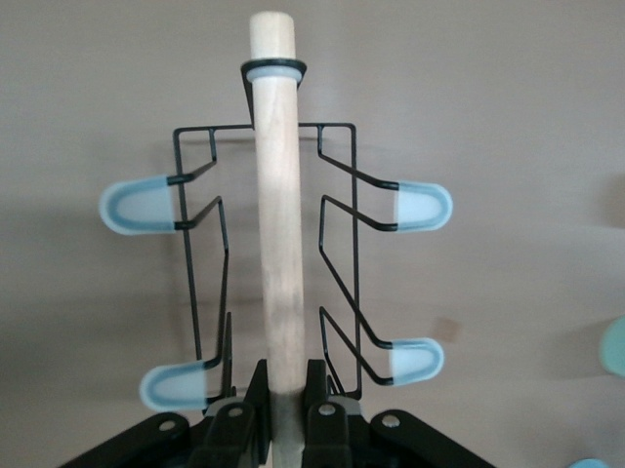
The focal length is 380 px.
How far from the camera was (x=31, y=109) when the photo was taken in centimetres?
29.3

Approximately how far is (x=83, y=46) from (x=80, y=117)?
2.15 inches

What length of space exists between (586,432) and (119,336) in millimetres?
553

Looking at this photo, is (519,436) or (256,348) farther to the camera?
(519,436)

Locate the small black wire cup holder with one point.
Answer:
(337, 245)

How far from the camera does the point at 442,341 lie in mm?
407

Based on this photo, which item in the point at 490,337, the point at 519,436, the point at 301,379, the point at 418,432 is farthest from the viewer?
the point at 519,436

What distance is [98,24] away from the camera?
29.4 centimetres

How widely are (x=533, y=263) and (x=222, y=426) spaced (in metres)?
0.410

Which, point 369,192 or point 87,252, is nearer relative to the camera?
point 87,252

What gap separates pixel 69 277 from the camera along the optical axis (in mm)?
315

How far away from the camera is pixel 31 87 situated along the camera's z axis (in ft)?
0.954

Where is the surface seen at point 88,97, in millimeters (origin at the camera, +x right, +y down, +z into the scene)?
(-182, -112, 300)

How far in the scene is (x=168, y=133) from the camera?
31.6 cm

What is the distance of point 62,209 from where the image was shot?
0.307m

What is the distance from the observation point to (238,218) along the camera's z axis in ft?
1.110

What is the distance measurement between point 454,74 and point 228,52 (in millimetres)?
215

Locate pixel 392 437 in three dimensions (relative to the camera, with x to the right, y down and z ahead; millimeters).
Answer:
(21, 55, 103)
